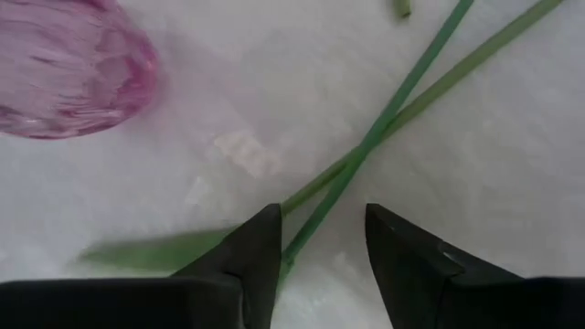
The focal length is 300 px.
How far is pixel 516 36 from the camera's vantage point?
92 mm

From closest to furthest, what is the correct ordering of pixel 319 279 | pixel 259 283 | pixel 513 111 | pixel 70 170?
1. pixel 259 283
2. pixel 513 111
3. pixel 319 279
4. pixel 70 170

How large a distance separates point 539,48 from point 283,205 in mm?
98

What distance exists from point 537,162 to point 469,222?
0.092 ft

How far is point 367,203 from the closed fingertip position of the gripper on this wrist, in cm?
1.7

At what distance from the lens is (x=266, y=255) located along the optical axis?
0.077 meters

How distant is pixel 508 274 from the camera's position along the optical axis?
0.059m

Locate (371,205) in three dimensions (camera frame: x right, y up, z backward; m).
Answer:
(0.027, -0.013, -0.104)

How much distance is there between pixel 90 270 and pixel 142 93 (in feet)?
0.305

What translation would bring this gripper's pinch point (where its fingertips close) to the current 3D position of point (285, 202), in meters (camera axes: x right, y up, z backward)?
(-0.014, 0.006, -0.005)

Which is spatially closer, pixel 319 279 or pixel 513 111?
pixel 513 111

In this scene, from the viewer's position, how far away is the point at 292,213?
0.367ft

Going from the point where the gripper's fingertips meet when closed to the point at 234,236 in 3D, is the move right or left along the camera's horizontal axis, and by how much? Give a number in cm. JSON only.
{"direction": "left", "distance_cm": 2.6}

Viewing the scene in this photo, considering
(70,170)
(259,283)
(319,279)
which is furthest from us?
(70,170)

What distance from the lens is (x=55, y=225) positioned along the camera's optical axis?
14.9 cm

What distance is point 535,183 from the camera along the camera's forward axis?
0.094 metres

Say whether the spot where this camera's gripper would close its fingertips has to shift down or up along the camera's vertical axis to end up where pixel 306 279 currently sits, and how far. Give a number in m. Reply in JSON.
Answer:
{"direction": "down", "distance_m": 0.025}

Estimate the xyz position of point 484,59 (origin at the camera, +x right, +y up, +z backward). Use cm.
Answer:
(6.1, 3.5, -9.5)

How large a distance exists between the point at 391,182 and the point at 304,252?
43mm

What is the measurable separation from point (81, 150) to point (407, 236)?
0.150 m

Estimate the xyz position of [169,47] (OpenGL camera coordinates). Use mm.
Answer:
(-54, 51, -126)

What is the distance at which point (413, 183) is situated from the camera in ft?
0.339

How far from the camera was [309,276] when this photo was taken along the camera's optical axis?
0.115 metres

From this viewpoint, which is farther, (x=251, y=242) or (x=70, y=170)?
(x=70, y=170)

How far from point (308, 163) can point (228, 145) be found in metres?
0.034

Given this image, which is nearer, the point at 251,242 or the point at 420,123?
the point at 251,242

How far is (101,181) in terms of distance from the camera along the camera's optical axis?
0.140m
